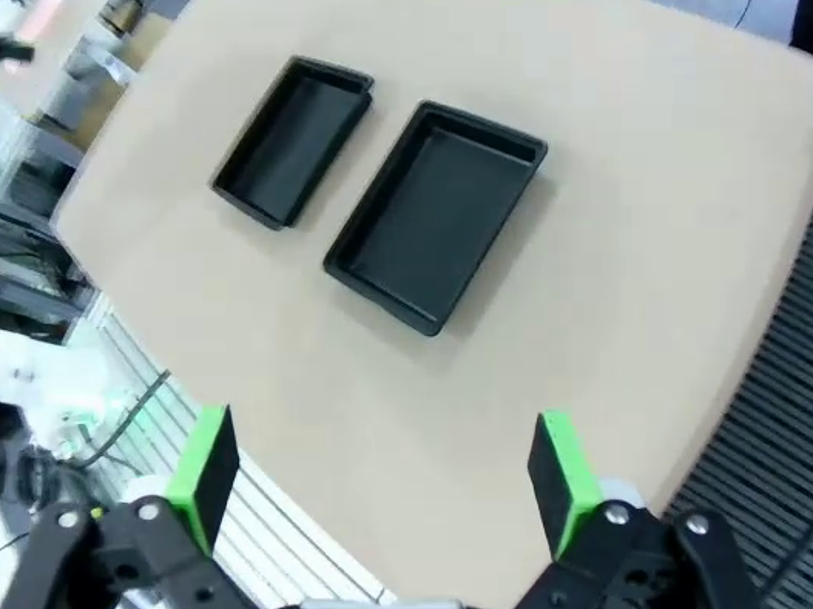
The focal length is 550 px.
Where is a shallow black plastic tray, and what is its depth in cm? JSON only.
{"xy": [417, 236], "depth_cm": 50.3}
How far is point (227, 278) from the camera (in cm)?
59.9
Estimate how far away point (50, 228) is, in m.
1.730
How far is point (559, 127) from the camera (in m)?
0.471
